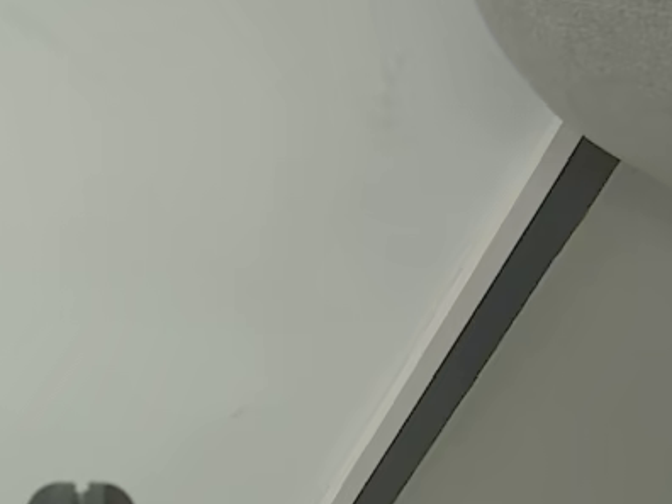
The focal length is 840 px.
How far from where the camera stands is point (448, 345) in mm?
795

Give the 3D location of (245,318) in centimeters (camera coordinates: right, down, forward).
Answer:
(-7.7, 5.4, 73.7)

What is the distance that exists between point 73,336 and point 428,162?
0.318 m

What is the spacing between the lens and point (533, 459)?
2.430ft

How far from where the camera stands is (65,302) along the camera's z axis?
674mm

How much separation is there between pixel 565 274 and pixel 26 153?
0.465 m

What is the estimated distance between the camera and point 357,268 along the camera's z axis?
0.756 metres

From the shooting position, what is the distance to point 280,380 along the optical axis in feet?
2.530

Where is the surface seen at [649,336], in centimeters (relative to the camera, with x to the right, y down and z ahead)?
(22.4, 6.8, 70.2)

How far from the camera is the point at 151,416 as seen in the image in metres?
0.740

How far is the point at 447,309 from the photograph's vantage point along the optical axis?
0.792 metres

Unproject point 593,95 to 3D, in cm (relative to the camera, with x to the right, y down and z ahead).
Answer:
(9.5, -5.7, 38.8)

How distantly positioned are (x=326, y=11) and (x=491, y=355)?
1.127 ft

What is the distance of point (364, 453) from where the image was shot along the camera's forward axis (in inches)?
32.25

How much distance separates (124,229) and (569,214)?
0.371 metres

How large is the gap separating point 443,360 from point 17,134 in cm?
42.1

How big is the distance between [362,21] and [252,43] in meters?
0.081

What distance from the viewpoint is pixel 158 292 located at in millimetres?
701
